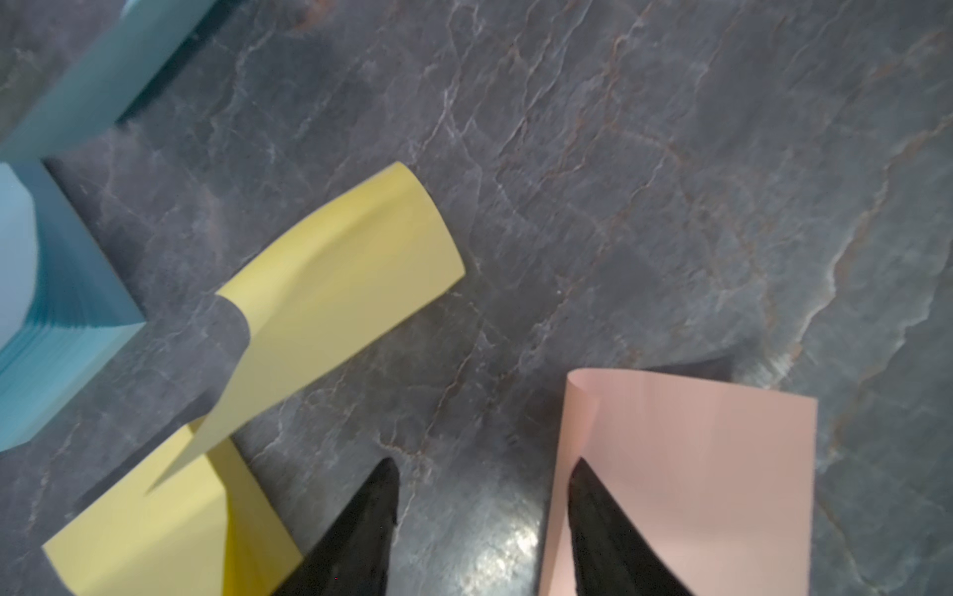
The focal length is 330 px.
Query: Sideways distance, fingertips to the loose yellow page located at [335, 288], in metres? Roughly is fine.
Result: left 0.05
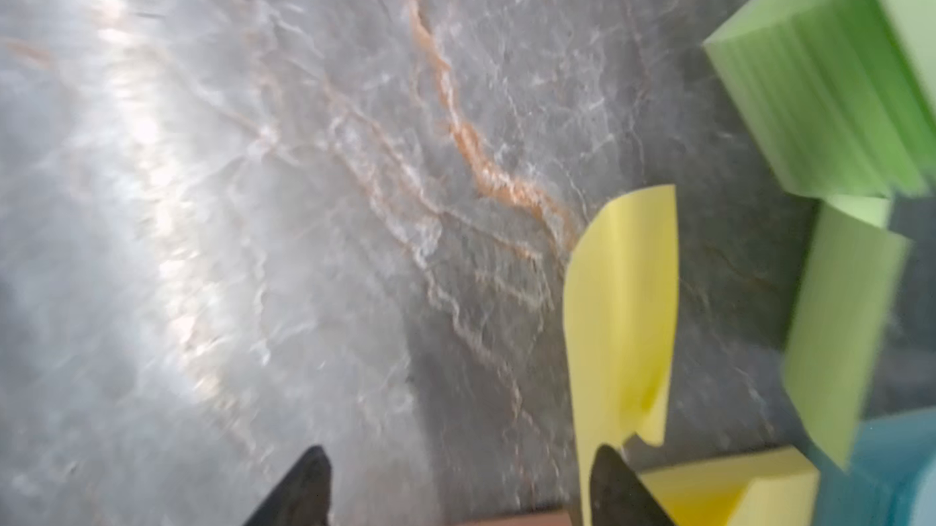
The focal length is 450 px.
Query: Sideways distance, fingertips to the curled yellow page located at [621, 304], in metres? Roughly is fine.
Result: right 0.05
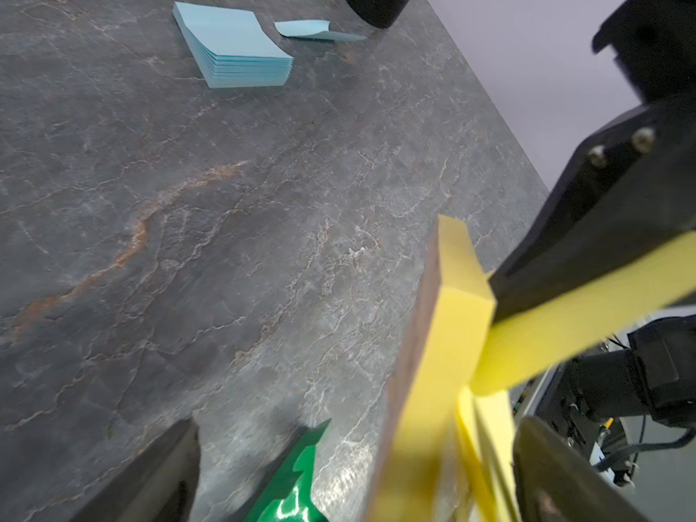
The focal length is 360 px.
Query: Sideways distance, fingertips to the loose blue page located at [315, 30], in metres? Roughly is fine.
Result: left 0.04
